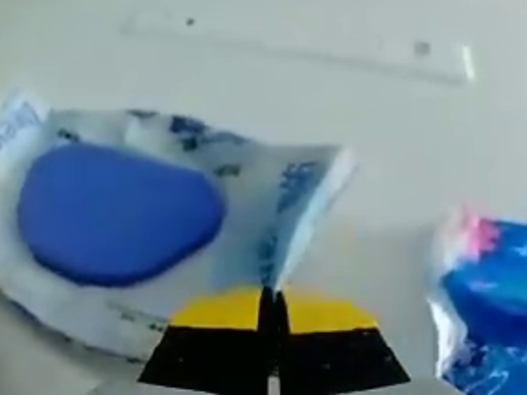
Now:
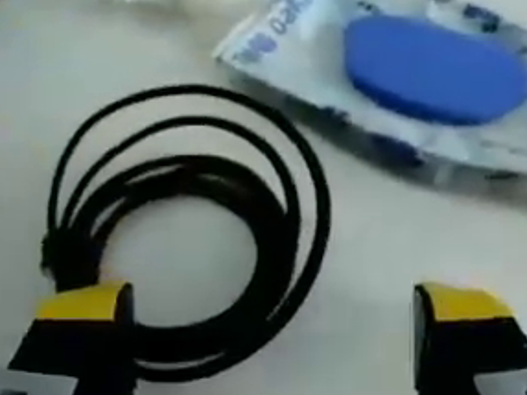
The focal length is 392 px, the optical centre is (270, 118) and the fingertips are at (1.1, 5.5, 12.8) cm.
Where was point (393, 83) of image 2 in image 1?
[46, 237]
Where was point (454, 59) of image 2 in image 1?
[130, 196]
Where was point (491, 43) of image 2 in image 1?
[185, 165]
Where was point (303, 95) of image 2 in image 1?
out of view
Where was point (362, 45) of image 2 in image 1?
[35, 189]
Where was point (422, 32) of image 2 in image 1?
[109, 162]
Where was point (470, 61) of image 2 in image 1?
[149, 195]
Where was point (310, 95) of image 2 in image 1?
out of view
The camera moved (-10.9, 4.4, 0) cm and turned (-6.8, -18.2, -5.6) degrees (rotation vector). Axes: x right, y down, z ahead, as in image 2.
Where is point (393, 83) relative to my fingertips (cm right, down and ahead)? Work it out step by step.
Match in image 1: (46, 237)
Lens distortion: too large to triangulate
Estimated depth ≈ 17.8 cm
Right of the camera ≈ 5.8 cm
Down from the camera ≈ -1.6 cm
Offset = (right, down, depth) - fingertips = (5.8, -1.6, 17.8) - (1.1, 5.5, 12.8) = (4.7, -7.1, 5.0) cm
Between the fingers? no
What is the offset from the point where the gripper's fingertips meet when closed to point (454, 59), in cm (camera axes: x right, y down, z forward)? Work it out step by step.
Match in image 1: (130, 196)
Lens distortion: too large to triangulate
Estimated depth ≈ 18.5 cm
Right of the camera ≈ 9.5 cm
Down from the camera ≈ -3.0 cm
Offset = (right, down, depth) - fingertips = (9.5, -3.0, 18.5) - (1.1, 5.5, 12.8) = (8.4, -8.5, 5.7) cm
Between the fingers? no
